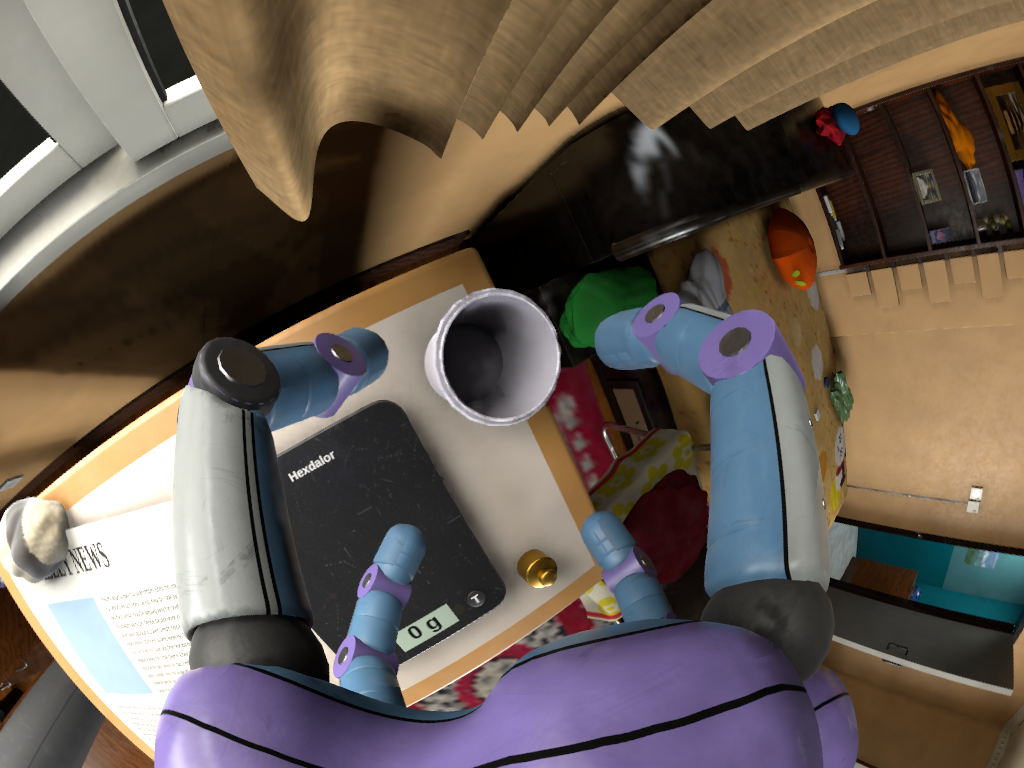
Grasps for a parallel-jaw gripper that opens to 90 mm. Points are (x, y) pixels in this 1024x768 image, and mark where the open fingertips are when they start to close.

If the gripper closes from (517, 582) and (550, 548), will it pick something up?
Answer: Yes

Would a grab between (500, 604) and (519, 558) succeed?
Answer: No

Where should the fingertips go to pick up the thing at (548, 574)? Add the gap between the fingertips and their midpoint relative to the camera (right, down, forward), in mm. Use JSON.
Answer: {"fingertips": [[515, 586], [552, 545]], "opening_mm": 54, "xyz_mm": [21, 176, 354]}

